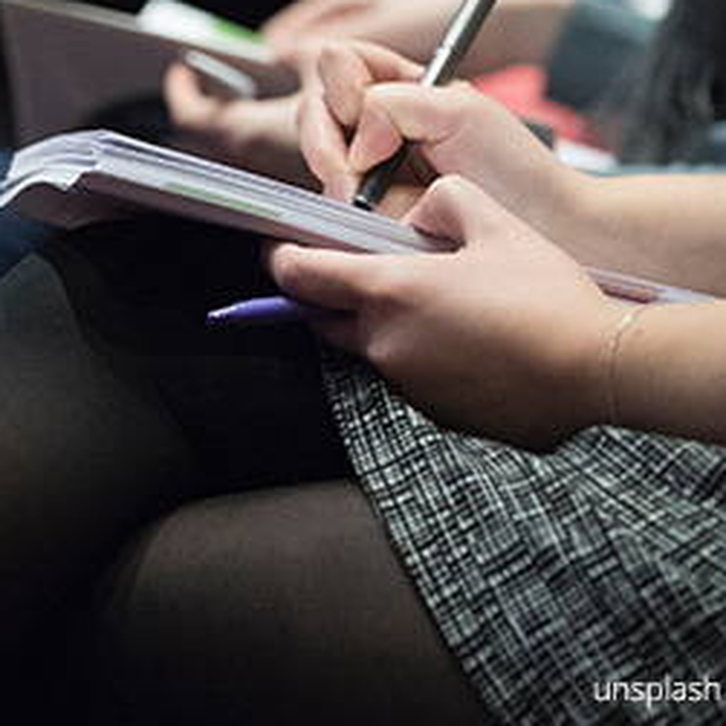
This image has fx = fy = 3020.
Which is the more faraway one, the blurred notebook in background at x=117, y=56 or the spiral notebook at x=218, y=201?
blurred notebook in background

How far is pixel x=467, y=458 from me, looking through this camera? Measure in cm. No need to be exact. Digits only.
81

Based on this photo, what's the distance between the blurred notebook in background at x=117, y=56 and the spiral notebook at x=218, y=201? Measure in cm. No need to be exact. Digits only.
22

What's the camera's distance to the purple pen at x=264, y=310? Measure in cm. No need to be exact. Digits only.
85

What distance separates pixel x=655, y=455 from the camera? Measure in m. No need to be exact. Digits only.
0.81

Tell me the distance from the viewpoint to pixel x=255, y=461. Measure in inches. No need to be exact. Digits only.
34

